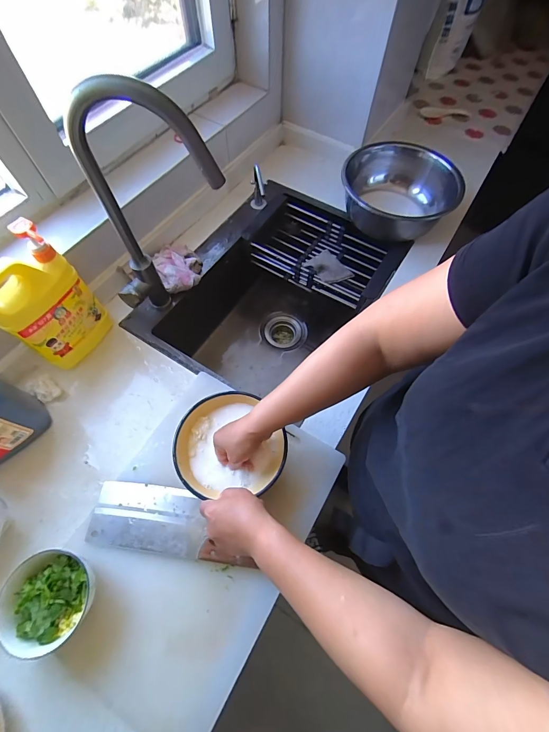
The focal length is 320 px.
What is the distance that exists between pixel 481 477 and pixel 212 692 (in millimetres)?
459

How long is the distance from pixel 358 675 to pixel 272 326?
2.567 feet

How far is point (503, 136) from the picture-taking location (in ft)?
3.10

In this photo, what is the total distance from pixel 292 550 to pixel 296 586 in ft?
0.11

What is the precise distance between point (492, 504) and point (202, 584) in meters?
0.44

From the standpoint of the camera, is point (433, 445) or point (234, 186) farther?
point (234, 186)

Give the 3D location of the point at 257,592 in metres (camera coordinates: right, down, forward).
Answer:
(-0.025, 0.334, 0.467)

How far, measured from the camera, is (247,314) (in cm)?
100.2

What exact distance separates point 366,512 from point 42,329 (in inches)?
23.11

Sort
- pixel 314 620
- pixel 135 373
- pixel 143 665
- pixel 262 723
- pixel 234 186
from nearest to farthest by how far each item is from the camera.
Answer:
1. pixel 314 620
2. pixel 143 665
3. pixel 135 373
4. pixel 234 186
5. pixel 262 723

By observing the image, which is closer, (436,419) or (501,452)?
(501,452)

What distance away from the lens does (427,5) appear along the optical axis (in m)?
0.77

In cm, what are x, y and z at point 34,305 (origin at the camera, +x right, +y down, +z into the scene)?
(-39.2, -9.8, 51.7)

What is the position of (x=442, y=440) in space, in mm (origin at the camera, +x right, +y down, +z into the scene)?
(127, 56, 239)

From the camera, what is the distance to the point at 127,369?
2.141ft

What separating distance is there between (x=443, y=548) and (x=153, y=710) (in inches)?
18.40

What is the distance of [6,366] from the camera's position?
606mm

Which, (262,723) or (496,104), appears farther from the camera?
(262,723)

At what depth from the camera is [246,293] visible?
3.135 ft

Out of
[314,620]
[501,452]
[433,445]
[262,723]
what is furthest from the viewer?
[262,723]

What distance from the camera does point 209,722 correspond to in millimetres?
398

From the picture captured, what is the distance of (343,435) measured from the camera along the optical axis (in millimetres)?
580

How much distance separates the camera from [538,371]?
199mm
